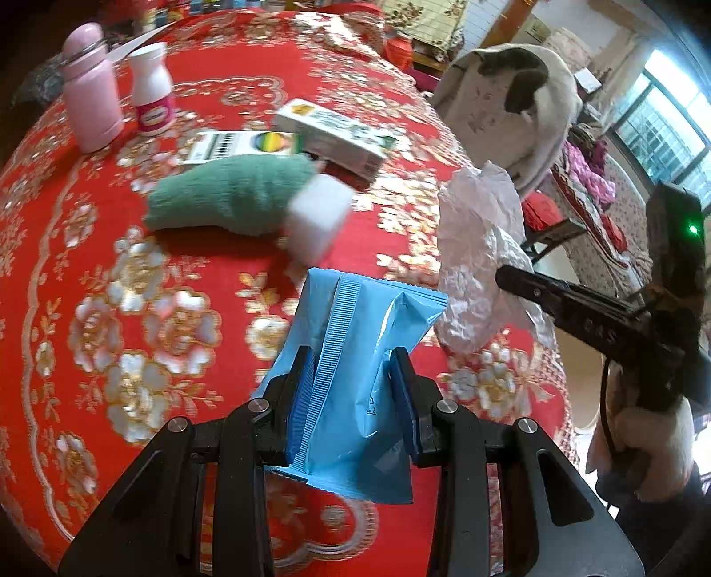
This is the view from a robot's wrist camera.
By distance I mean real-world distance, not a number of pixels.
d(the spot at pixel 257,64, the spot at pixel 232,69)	49 mm.
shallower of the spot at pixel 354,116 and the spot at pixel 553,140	The spot at pixel 354,116.
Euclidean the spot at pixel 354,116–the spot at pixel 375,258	227 mm.
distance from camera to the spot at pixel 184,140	221 mm.
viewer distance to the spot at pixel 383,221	240 mm.
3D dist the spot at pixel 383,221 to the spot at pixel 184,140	231 mm.
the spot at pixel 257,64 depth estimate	336 mm.
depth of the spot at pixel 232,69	312 mm.
